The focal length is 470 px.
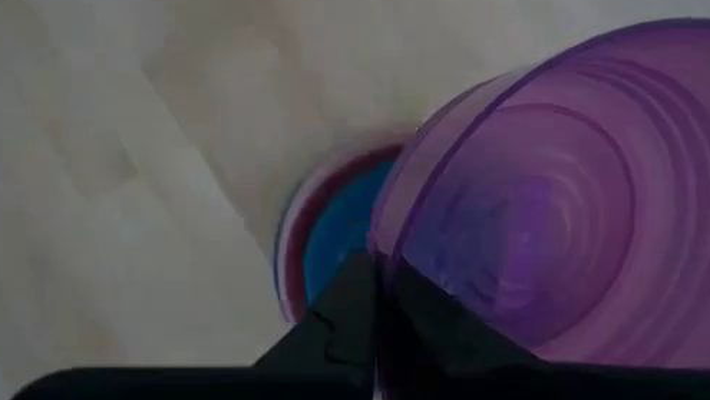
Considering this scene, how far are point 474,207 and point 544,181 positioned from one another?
0.077ft

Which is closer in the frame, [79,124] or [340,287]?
[340,287]

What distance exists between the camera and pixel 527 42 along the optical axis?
0.353m

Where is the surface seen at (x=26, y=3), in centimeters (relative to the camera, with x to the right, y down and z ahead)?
(-23.4, -14.0, 31.3)

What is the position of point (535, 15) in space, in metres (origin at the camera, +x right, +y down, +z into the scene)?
(0.134, -0.138, 0.352)

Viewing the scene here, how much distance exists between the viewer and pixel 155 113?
32.8 centimetres

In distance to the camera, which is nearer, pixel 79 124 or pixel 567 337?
pixel 567 337

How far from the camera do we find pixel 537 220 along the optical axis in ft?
0.488

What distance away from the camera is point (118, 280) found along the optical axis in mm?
335

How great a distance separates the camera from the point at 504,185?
0.144 metres

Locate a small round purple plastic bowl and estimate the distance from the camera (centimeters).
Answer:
(568, 205), 14.9 centimeters

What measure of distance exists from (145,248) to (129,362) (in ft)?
0.286

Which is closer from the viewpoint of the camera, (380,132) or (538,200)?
(538,200)

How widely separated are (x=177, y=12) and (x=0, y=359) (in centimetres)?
28.8

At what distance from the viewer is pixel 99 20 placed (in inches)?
12.57

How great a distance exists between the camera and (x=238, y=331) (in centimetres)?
34.8

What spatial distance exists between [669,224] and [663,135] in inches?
1.16

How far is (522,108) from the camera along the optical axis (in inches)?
5.50
